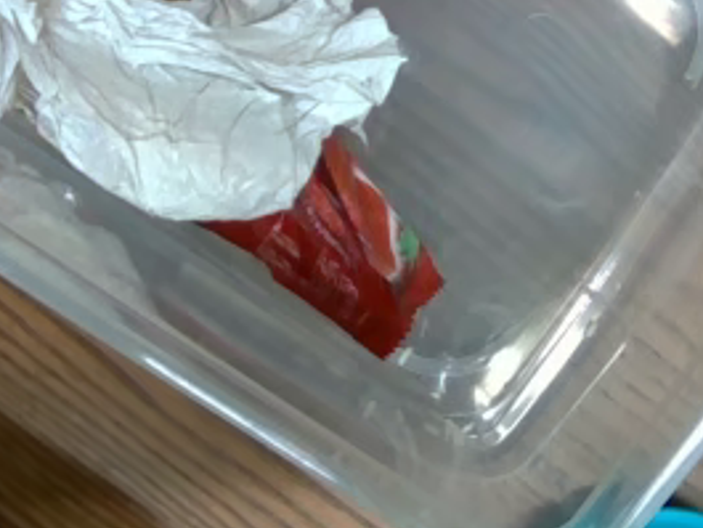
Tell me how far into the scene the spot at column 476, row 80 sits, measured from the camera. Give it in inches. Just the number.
10.2
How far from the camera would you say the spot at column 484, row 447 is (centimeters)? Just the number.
26.1
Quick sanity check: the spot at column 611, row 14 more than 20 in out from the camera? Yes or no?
no
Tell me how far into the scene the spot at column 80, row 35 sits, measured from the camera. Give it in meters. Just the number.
0.202
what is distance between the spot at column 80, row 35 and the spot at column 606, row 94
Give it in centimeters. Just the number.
14.7
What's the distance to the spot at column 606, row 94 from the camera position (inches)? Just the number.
10.2
